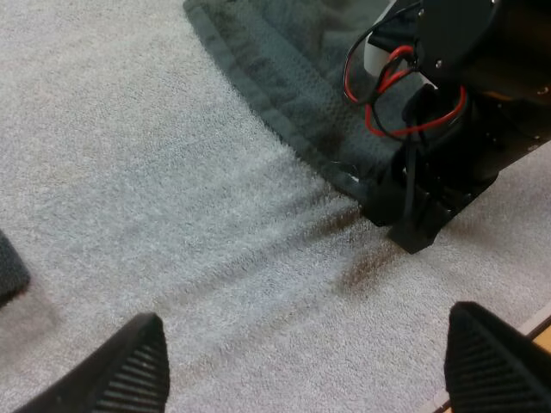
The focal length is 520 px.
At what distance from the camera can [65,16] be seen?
18.29 inches

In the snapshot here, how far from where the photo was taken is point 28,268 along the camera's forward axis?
0.34 metres

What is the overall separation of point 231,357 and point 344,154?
188 mm

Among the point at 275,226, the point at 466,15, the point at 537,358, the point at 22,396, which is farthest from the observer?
the point at 275,226

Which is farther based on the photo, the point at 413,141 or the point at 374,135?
the point at 374,135

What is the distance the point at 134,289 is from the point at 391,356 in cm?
17.2

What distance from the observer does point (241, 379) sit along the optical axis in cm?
31.9

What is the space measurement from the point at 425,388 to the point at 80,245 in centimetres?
24.3

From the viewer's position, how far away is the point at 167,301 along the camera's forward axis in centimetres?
33.8

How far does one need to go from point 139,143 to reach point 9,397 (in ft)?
0.64

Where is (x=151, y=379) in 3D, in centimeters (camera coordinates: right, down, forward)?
(-2.4, 2.9, 9.4)

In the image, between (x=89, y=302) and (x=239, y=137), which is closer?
(x=89, y=302)

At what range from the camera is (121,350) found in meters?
0.09

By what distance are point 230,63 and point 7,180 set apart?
206 mm

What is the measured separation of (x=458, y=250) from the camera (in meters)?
0.40

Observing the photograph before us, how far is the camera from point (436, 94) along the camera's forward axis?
0.31 m

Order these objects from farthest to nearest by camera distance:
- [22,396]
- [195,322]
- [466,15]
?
[195,322]
[22,396]
[466,15]

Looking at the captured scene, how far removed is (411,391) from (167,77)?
1.020 ft

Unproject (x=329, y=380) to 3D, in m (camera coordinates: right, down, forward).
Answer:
(0.026, 0.102, 0.327)

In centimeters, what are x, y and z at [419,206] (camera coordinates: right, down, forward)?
(8.4, -0.6, 33.1)

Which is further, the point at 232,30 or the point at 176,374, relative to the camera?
the point at 232,30

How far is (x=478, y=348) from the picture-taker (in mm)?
89

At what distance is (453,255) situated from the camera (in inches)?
15.46
